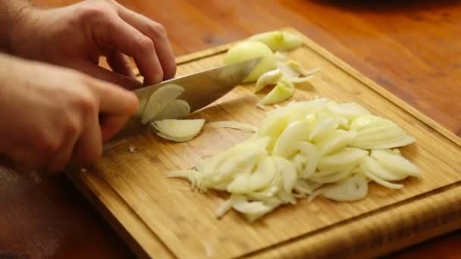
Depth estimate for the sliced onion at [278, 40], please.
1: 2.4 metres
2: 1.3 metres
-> 2
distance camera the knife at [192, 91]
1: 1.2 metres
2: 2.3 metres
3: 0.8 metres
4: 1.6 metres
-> 1
